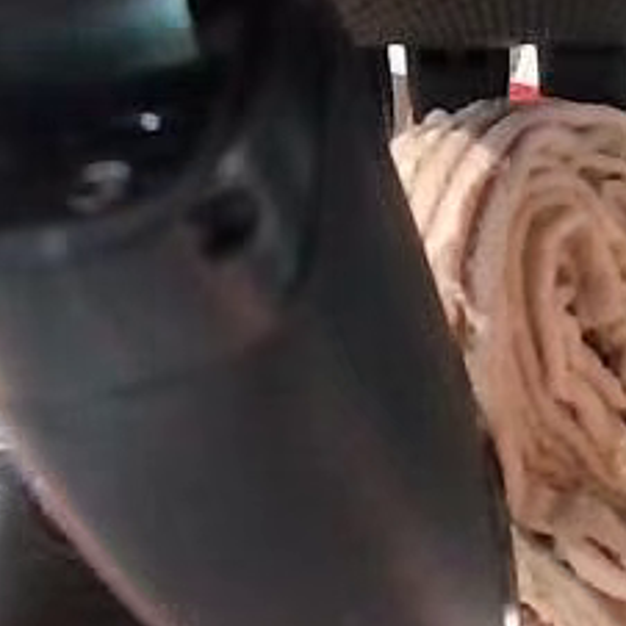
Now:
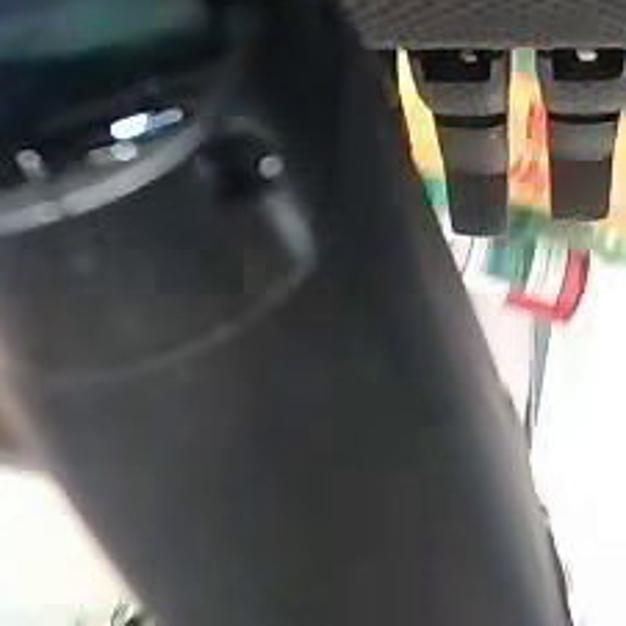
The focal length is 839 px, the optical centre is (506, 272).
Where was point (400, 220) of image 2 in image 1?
on the gripper
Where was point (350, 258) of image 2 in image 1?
on the gripper
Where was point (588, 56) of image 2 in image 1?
on the gripper
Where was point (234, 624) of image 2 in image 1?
on the gripper
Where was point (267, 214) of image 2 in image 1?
on the gripper
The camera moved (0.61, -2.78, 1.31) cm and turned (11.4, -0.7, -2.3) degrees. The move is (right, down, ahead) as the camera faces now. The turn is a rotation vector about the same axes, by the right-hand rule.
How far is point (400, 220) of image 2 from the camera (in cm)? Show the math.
Match in image 1: it moves with the camera, so can't triangulate
Estimated depth ≈ 7.2 cm
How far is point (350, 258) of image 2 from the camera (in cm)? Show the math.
Match in image 1: it moves with the camera, so can't triangulate
Estimated depth ≈ 6.8 cm
